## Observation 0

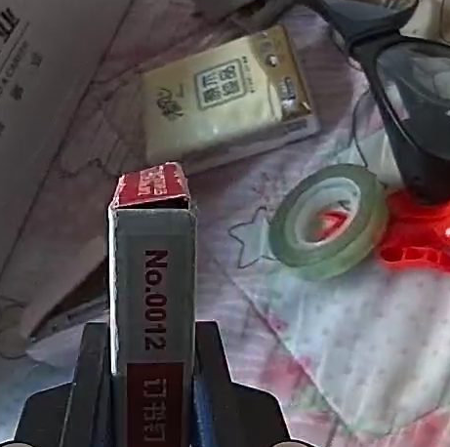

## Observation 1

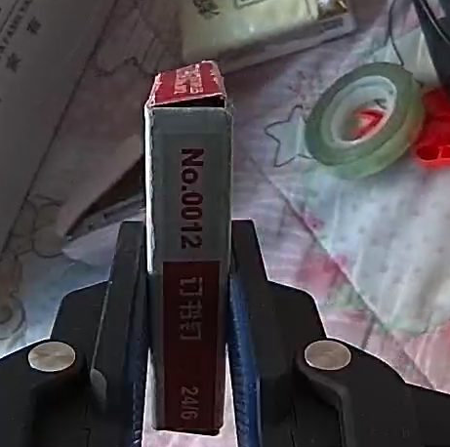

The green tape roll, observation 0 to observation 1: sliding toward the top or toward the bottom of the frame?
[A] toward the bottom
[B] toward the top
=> B
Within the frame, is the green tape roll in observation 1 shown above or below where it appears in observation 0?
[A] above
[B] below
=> A
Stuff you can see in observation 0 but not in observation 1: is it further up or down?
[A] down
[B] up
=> B
